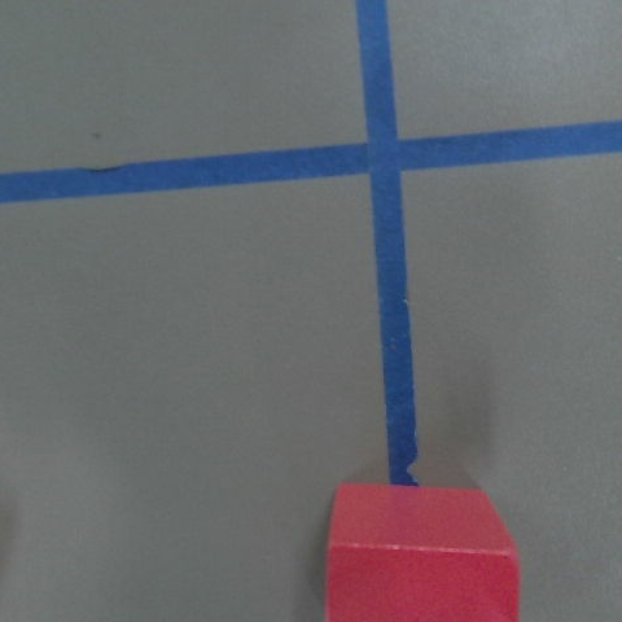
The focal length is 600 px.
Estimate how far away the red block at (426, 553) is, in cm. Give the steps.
Real span ~ 4.7 cm
Edge pixels: (328, 553), (517, 553)
Apparent span = 517 - 328 = 189 px
Depth = focal length * real span / apparent span = 600 * 4.7 / 189 = 14.9 cm
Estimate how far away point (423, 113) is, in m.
0.20
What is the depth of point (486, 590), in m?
0.15
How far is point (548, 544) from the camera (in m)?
0.20
